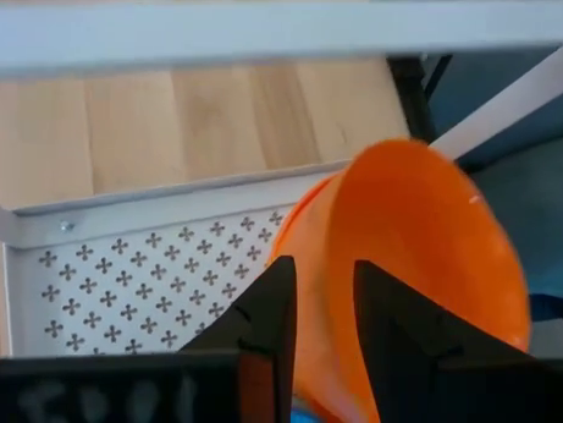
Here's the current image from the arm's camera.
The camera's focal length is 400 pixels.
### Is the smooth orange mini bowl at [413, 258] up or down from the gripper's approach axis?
Move down.

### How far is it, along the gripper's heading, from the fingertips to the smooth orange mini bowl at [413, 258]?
Around 2.8 inches forward.

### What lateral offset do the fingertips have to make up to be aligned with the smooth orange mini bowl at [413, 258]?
1.8 inches right or so.

